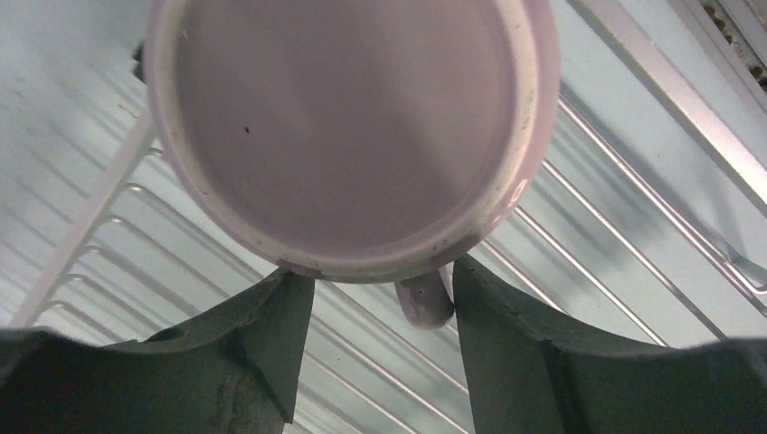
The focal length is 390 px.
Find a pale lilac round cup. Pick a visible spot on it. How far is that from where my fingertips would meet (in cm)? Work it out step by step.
Where the fingertips would meet: at (382, 261), depth ≈ 14.9 cm
Pale lilac round cup: at (355, 115), depth ≈ 9.6 cm
Ahead = object depth - fingertip depth = 9.6 - 14.9 = -5.3 cm
Right of the fingertips ≈ -0.6 cm
Down from the fingertips ≈ -4.2 cm
Straight-line distance = sqrt(ahead^2 + right^2 + down^2) = sqrt((-5.3)^2 + (-0.6)^2 + (-4.2)^2) = 6.8 cm
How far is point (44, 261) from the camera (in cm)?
26.6
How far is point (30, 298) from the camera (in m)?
0.28
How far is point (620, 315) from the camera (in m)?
0.25
